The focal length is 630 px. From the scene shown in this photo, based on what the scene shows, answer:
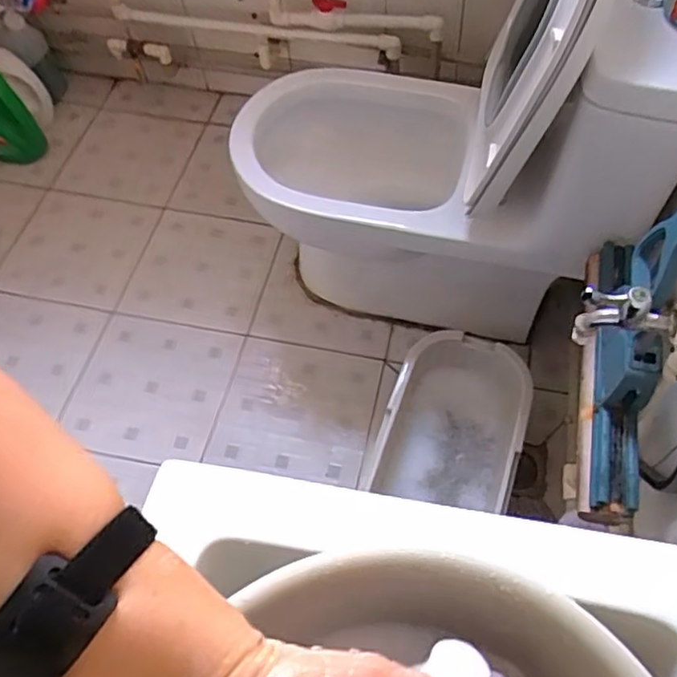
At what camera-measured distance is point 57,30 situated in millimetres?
1778

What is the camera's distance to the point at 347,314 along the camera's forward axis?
142.1cm

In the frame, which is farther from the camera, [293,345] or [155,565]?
[293,345]

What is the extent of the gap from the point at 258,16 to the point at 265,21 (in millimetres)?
20

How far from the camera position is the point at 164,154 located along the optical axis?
1.69m

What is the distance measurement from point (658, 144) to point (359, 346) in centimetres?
76.4

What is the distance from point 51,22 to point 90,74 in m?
0.18

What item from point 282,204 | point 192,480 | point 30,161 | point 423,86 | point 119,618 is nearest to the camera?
point 119,618

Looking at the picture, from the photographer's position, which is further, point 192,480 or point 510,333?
point 510,333

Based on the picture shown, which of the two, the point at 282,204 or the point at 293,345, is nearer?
the point at 282,204

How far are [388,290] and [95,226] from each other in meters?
0.77

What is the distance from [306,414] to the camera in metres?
1.32

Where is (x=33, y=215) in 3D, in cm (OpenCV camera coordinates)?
(-75.0, -30.8, 162.1)

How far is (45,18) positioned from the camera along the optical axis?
5.735 feet

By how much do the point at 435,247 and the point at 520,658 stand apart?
0.72 metres

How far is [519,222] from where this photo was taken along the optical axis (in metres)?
0.94

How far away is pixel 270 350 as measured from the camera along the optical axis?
1396mm

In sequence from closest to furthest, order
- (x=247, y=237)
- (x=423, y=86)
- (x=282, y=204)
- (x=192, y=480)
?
(x=192, y=480), (x=282, y=204), (x=423, y=86), (x=247, y=237)

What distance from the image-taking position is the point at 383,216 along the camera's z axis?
3.403 feet

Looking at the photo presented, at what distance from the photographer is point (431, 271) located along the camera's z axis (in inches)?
44.74

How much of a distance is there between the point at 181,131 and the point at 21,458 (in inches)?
67.89

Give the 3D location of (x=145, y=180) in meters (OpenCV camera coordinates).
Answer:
(-0.496, -0.411, 1.666)

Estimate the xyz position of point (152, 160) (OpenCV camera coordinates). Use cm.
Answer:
(-48.7, -47.0, 168.5)
